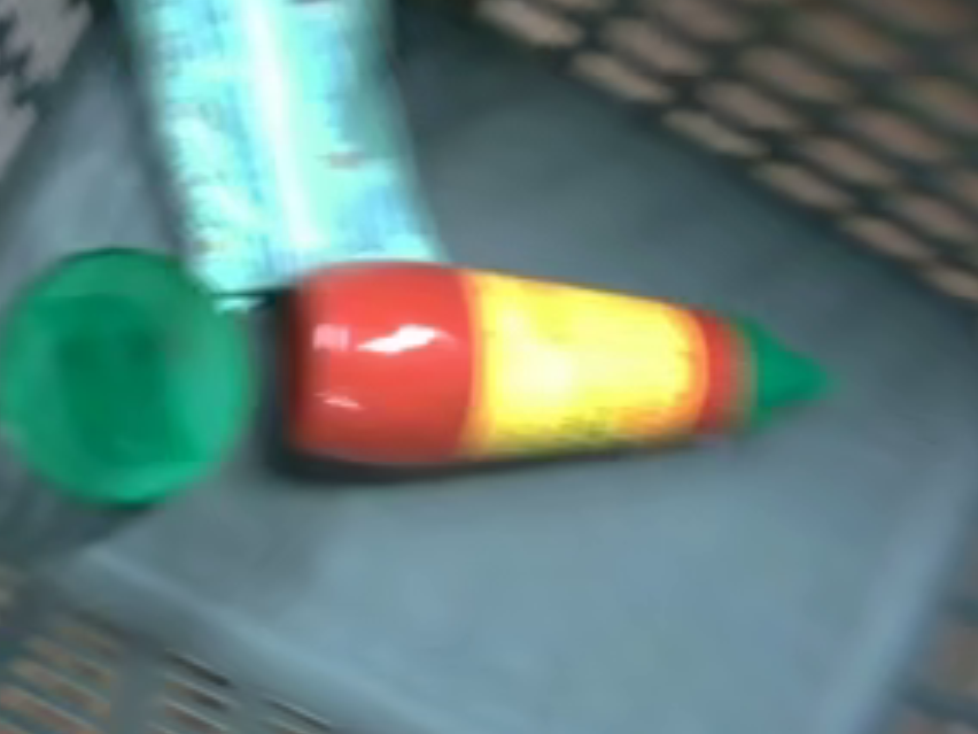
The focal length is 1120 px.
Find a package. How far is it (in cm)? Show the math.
Pixel: (256, 12)
Opposite edges: (151, 113), (386, 78)
Size in the image = √((386 - 151)² + (113 - 78)²) = 238 px
Real size ≈ 7.5 cm
Distance = focal length · real size / size in the image = 1120 · 7.5 / 238 = 35.3 cm
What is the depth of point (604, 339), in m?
0.34
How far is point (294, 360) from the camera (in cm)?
33.5
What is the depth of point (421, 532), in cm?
38.3
